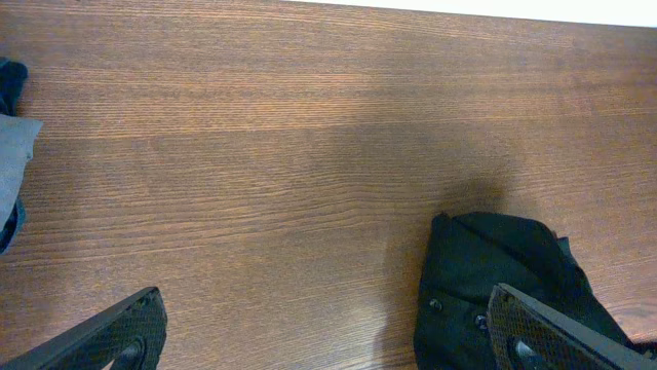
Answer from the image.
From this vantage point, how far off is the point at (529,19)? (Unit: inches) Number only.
18.4
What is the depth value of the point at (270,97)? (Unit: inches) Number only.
13.4
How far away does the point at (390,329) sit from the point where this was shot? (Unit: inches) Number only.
13.1
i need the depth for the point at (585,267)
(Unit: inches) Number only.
16.4
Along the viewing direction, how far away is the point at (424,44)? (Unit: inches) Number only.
16.0
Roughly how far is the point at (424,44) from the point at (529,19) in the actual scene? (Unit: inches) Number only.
7.4
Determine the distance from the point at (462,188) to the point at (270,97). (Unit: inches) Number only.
9.4
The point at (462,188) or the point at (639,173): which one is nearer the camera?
point at (462,188)
